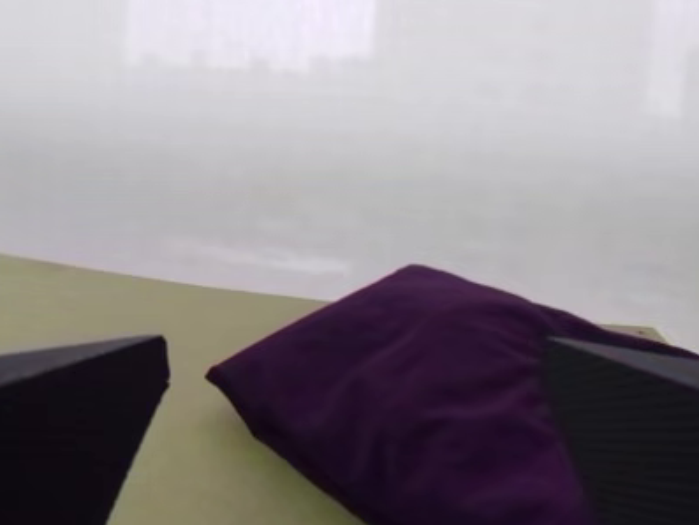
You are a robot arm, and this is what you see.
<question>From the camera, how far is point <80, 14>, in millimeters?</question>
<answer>630 mm</answer>
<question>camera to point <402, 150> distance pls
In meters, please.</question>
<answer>0.643 m</answer>
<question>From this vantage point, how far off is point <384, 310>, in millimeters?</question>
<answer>372 mm</answer>
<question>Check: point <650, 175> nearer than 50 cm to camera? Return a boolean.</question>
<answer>false</answer>
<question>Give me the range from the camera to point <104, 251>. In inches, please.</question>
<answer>28.1 in</answer>
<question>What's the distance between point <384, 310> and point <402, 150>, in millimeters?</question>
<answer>312 mm</answer>
